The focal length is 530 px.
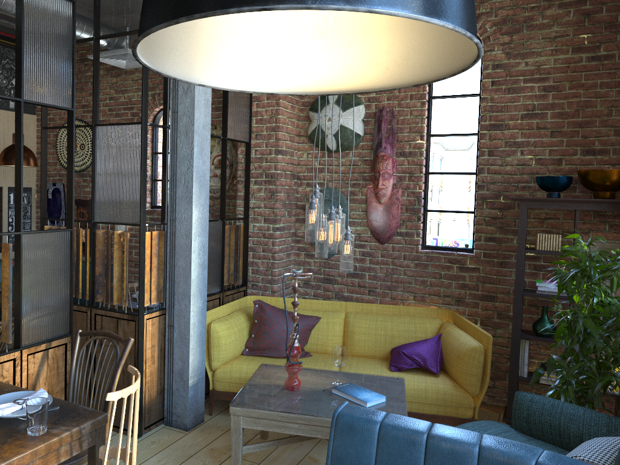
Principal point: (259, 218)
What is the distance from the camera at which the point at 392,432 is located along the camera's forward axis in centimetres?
193

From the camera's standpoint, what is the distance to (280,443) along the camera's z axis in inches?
119

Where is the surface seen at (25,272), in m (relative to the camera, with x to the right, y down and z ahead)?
(-1.20, 0.27, 2.74)

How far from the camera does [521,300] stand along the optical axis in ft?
12.1

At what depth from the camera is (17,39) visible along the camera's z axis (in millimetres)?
2654

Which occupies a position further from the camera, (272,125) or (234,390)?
(272,125)

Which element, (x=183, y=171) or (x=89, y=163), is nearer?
(x=183, y=171)

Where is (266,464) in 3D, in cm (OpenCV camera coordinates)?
(4, 150, 326)

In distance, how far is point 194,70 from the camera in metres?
1.01

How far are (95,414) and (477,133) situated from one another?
136 inches

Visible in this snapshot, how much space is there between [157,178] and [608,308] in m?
4.26

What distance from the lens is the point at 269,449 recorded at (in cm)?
344

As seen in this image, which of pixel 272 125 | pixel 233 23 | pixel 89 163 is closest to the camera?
pixel 233 23

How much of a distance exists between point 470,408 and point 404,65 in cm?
317

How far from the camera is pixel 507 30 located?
4.00 m

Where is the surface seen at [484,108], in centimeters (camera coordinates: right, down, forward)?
(172, -84, 410)

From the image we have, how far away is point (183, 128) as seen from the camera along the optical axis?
3.61m

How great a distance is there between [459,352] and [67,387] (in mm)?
2518

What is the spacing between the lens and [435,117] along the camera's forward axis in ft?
14.4

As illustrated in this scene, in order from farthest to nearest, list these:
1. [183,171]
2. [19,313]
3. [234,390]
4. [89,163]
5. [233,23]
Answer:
[89,163] > [234,390] > [183,171] > [19,313] > [233,23]

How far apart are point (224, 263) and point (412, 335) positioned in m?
1.60

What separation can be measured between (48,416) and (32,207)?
4855 mm
